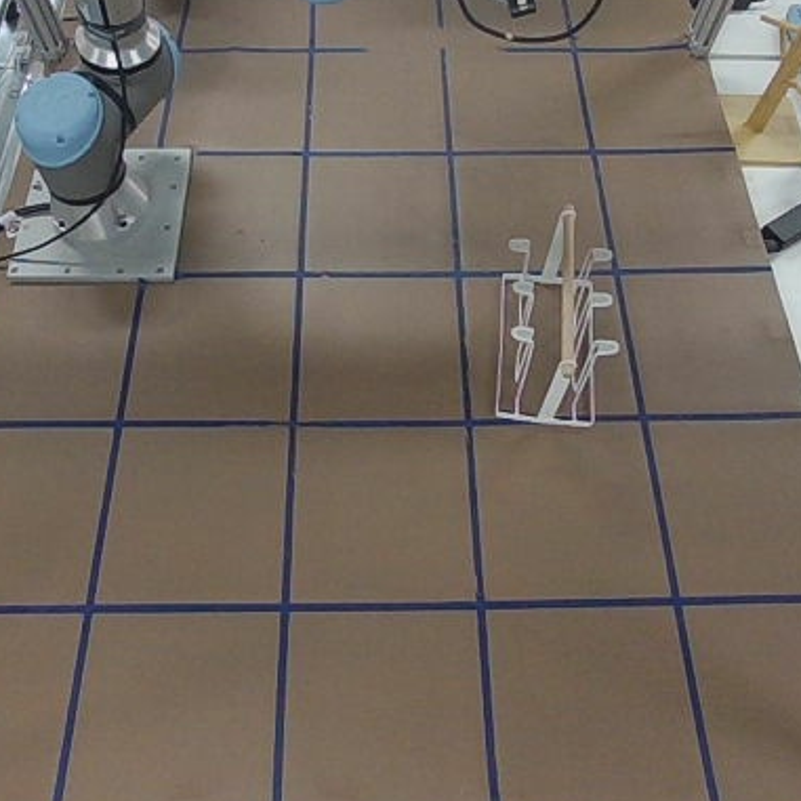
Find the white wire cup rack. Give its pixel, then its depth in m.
(543, 352), 1.112 m
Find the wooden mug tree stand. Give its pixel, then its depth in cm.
(772, 122), 139.6 cm
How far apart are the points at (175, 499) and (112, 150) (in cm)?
48.7
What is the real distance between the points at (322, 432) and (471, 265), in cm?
34.6
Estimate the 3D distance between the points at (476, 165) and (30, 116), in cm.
67.5
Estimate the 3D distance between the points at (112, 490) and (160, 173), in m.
0.52
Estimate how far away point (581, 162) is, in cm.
128.6
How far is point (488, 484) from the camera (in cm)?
102.0
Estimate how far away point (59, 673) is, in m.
0.91
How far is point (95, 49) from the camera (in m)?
1.05
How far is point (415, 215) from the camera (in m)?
1.24
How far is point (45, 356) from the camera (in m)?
1.11
